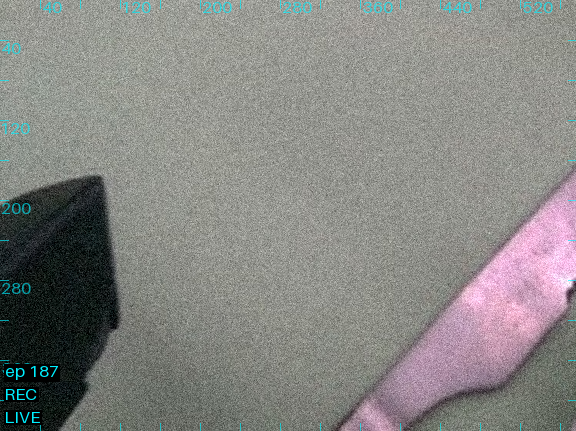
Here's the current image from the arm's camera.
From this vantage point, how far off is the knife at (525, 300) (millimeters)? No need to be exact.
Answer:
Around 153 mm
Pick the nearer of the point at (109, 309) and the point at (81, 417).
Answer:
The point at (109, 309)
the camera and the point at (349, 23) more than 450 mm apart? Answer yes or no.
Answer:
No
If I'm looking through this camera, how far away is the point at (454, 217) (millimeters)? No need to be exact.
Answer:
Around 164 mm
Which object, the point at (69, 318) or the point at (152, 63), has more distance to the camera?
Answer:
The point at (152, 63)
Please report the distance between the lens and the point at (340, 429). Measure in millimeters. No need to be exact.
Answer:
Around 157 mm
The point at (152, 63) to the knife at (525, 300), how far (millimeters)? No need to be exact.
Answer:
Around 121 mm
